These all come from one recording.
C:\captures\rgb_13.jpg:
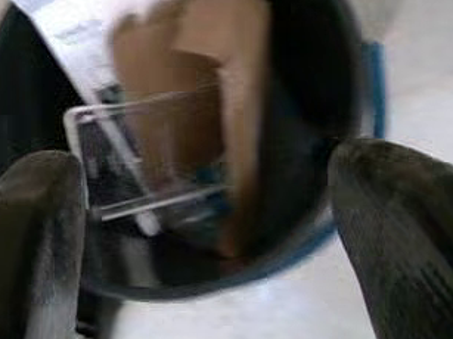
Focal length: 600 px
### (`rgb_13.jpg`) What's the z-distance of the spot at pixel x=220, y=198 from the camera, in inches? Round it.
25

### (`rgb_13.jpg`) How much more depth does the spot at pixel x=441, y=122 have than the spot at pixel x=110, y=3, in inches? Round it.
8

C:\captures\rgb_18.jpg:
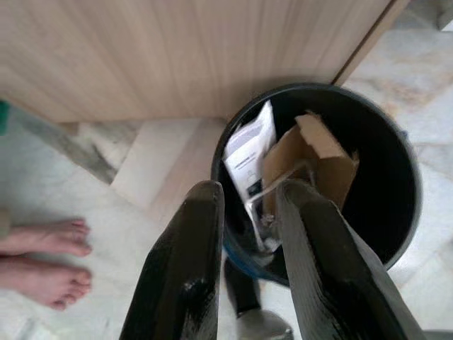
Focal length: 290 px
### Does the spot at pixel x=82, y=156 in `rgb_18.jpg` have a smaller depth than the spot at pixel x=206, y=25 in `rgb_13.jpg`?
no

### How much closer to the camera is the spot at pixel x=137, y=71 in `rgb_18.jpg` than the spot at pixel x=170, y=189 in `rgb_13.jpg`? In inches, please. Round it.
6

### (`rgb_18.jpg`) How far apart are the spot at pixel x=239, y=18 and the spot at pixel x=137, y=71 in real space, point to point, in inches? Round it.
8

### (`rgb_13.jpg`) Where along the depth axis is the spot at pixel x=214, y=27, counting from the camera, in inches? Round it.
17

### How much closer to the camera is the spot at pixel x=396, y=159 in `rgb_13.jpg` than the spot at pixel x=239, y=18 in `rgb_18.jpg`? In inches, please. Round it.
11

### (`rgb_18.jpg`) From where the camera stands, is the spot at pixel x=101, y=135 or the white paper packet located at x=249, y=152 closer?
white paper packet located at x=249, y=152

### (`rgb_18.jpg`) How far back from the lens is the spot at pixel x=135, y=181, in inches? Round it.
28

